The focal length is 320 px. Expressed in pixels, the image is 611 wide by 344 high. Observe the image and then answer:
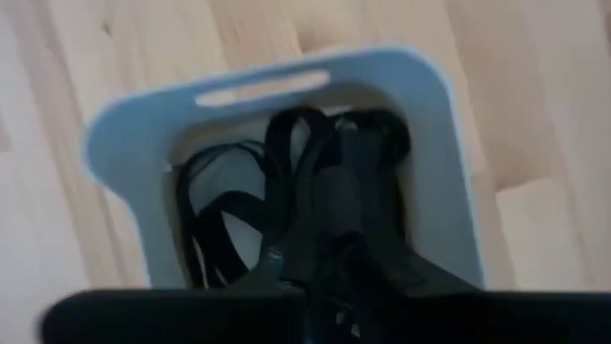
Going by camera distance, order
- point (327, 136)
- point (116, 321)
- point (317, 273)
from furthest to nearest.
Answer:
point (327, 136) > point (317, 273) > point (116, 321)

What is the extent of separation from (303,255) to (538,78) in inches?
8.25

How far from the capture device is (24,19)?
19.6 cm

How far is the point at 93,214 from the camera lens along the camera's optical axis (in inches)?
7.85

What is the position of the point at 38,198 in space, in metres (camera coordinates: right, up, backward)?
(-0.170, -0.017, -0.199)

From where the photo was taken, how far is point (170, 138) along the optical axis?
0.18m

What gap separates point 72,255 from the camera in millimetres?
200

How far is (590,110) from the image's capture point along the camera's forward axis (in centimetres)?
19.8

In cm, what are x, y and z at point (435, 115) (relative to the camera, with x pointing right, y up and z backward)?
(5.7, 2.5, -13.9)

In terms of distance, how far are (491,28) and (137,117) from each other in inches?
8.28

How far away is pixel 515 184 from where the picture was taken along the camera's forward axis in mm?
199

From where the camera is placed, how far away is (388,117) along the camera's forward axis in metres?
0.19

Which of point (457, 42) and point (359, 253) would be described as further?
point (457, 42)

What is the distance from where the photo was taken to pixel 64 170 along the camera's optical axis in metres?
0.20

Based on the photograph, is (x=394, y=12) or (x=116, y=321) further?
(x=394, y=12)

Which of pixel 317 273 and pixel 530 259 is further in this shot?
pixel 530 259

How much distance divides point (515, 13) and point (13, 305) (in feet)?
1.21

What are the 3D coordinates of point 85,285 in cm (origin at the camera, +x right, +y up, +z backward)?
(-14.1, -7.2, -20.1)

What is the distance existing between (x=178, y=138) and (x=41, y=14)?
12.0cm

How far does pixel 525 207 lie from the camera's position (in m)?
0.20

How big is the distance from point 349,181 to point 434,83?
0.242 ft

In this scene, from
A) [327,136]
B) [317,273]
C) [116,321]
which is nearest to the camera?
[116,321]

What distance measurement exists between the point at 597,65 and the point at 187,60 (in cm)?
25.8
